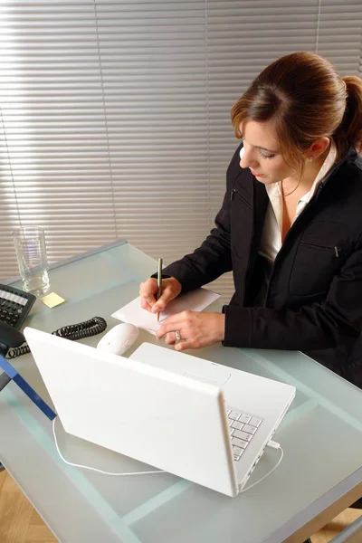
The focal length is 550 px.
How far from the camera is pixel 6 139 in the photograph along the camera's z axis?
2.37 meters

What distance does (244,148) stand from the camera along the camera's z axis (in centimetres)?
127

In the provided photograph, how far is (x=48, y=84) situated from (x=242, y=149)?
120cm

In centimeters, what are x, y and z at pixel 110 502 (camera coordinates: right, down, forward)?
(-11, 38, 89)

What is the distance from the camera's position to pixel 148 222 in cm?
258

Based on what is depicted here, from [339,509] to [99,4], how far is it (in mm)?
1965

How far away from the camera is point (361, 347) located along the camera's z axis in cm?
146

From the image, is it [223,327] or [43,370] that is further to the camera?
[223,327]

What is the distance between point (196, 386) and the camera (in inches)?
28.3

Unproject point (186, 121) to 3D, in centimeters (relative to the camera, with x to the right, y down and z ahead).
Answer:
(3, -64, 235)

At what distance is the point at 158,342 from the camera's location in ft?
4.13

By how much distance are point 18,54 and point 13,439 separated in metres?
1.71

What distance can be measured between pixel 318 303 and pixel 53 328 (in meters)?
0.65

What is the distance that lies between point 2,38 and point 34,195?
66 cm

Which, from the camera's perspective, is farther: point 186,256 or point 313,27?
point 313,27

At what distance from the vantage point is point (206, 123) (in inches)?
92.4

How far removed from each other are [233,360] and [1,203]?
5.53 ft

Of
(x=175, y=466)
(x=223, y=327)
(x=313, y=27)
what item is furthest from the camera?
(x=313, y=27)

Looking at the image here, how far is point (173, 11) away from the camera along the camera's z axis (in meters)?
2.13

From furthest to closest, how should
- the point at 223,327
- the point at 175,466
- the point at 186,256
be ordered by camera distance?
the point at 186,256, the point at 223,327, the point at 175,466

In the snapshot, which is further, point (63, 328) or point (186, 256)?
point (186, 256)

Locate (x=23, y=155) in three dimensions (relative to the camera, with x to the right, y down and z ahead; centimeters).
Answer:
(-69, -51, 241)

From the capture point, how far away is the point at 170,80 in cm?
225
